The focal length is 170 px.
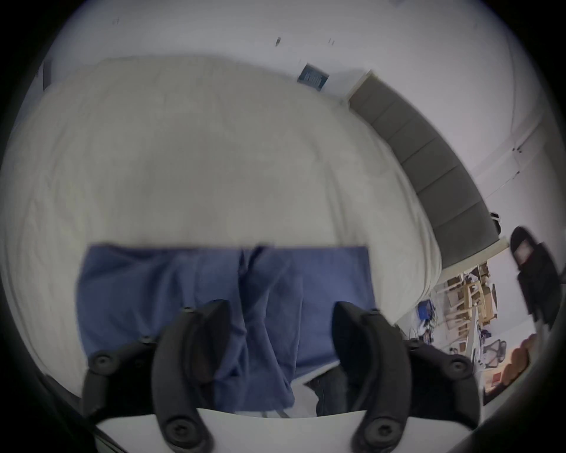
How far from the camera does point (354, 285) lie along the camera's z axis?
0.259 meters

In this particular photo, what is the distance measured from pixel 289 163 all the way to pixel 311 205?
0.297 ft

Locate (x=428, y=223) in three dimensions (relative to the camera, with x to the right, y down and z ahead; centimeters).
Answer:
(58.4, -1.4, 50.9)

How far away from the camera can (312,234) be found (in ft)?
0.860

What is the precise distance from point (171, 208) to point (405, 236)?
57.0 centimetres

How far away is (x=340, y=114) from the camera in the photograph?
2.132 feet

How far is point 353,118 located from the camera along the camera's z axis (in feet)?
2.395

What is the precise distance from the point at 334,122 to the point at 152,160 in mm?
606

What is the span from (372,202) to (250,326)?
40.5 centimetres

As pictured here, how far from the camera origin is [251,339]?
15.4 centimetres

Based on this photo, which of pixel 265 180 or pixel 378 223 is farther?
pixel 378 223

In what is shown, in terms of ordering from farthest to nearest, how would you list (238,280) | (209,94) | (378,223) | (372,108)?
(372,108), (378,223), (209,94), (238,280)

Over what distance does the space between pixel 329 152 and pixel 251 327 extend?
411 mm

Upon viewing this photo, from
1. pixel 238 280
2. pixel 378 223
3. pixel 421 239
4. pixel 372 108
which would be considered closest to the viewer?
pixel 238 280

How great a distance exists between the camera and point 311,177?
1.034 ft

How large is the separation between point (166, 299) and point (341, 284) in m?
0.239

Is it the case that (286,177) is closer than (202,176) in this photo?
No

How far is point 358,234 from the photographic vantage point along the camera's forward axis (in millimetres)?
322

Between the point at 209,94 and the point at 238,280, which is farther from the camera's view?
the point at 209,94

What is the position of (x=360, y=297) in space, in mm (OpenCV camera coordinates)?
(133, 120, 255)

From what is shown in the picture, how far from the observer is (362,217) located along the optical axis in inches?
13.87

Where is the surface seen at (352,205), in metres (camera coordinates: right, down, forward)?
(0.154, -0.049, 0.350)

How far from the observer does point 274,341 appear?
0.162 m
